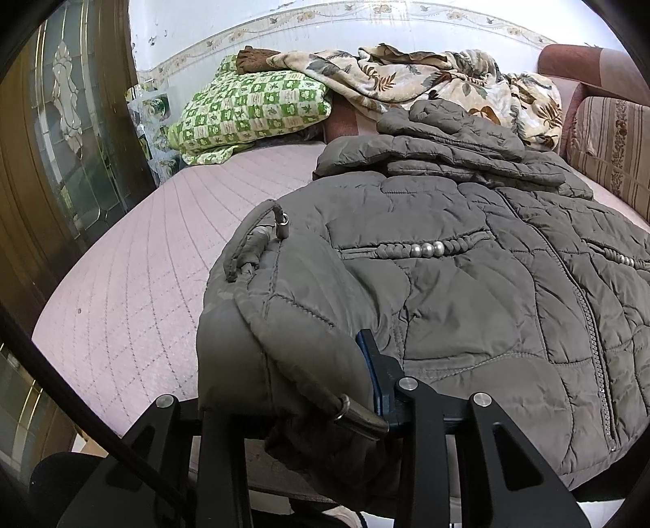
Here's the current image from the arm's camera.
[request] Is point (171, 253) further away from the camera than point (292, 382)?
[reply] yes
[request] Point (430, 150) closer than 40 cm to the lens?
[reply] yes
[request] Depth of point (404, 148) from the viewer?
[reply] 28.9 cm
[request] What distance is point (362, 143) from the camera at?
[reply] 31.0 cm
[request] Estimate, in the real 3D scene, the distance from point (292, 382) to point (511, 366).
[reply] 10.6 cm
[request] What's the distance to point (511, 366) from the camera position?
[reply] 9.1 cm
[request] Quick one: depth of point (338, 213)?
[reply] 22.3 cm
